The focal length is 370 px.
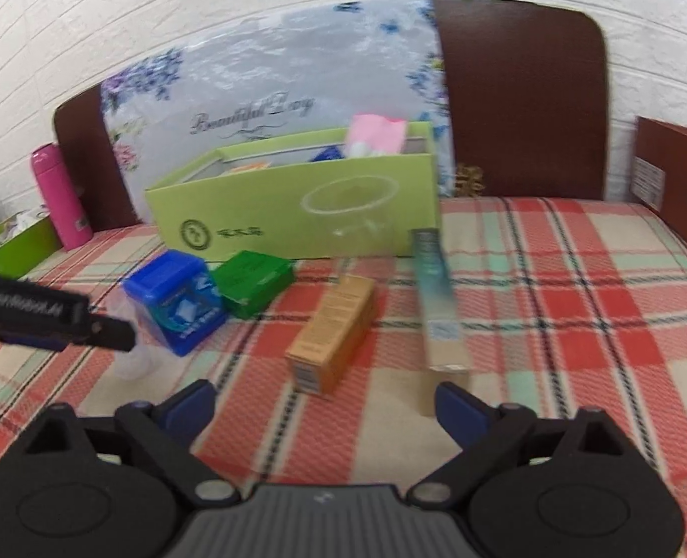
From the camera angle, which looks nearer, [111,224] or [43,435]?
[43,435]

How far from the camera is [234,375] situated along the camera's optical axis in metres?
0.226

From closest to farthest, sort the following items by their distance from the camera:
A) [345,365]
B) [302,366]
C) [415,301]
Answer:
[302,366] < [345,365] < [415,301]

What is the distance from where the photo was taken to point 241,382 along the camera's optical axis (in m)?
0.220

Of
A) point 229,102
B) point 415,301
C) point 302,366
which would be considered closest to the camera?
point 302,366

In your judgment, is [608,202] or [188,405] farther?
[608,202]

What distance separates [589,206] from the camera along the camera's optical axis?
0.352 meters

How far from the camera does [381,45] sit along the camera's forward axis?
357 millimetres

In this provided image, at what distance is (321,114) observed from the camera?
1.355 feet

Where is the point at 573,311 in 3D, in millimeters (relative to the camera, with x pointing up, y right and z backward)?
(-22, 168, -232)

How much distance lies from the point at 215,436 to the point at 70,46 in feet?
2.201

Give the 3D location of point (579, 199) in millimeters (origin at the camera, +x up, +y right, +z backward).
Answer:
(99, 291, -382)

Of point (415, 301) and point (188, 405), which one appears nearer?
point (188, 405)

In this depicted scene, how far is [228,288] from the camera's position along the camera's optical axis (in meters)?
0.280

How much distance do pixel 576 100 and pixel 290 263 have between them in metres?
0.377

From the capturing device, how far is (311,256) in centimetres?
33.6

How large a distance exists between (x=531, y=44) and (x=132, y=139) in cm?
55.1

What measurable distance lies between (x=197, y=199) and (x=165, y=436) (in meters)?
0.292

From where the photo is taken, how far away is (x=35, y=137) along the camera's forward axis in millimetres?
519

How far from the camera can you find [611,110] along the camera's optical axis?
341 mm

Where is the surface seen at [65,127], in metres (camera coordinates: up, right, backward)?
(0.278, -0.487, -0.482)

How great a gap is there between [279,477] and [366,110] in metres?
0.384

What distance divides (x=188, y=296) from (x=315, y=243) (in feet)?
0.411
